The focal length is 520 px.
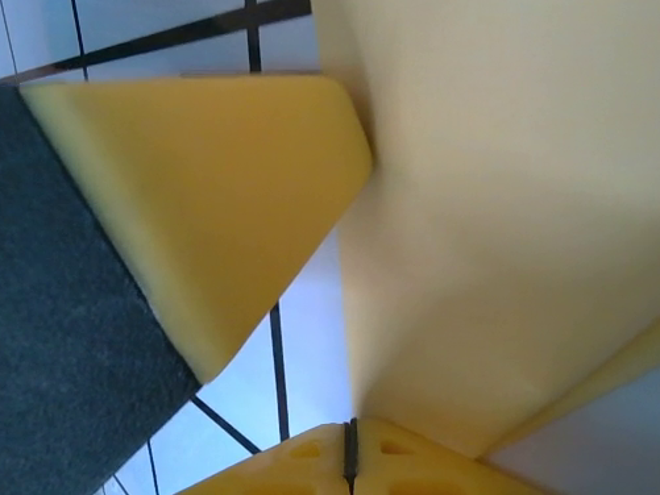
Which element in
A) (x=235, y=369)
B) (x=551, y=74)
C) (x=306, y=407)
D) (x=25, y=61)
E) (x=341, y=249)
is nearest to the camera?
(x=551, y=74)

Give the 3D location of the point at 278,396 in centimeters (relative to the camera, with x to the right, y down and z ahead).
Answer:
(-1.1, 3.4, 11.6)

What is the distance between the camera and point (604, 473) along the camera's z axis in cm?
6.0

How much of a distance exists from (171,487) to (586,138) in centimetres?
19.8

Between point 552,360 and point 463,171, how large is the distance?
2.6cm

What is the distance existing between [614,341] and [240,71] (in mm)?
79

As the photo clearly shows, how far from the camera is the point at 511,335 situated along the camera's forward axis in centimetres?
6.5

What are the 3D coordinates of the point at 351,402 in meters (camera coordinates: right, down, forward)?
(0.004, 0.029, 0.096)

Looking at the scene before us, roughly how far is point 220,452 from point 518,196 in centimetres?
12.4

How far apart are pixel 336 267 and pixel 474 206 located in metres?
0.032

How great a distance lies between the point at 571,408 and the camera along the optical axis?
62 millimetres

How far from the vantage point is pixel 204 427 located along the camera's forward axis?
155mm

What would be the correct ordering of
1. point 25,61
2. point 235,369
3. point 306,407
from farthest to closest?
point 25,61, point 235,369, point 306,407

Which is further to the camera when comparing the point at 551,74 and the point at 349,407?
the point at 349,407

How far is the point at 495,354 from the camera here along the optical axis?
0.068 meters

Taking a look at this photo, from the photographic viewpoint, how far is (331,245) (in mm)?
91

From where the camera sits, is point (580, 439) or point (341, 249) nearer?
point (580, 439)

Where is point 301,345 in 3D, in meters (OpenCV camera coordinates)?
(-0.006, 0.020, 0.105)

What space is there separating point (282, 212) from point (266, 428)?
3.11 inches

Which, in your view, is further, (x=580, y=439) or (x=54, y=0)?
(x=54, y=0)

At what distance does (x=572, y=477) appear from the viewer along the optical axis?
0.064 metres

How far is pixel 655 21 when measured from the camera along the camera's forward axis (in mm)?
47

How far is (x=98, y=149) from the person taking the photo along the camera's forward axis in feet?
0.161
